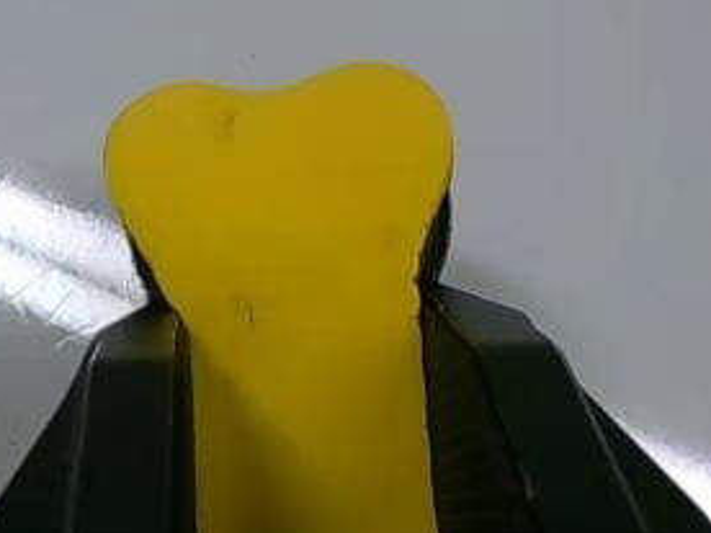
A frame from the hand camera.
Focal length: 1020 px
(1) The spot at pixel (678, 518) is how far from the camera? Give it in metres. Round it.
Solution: Somewhere near 0.07 metres.
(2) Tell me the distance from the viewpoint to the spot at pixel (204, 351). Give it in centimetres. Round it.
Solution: I'd say 10 centimetres.
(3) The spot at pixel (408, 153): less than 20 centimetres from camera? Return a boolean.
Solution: true
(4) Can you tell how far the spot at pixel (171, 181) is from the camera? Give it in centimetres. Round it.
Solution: Its depth is about 10 centimetres.
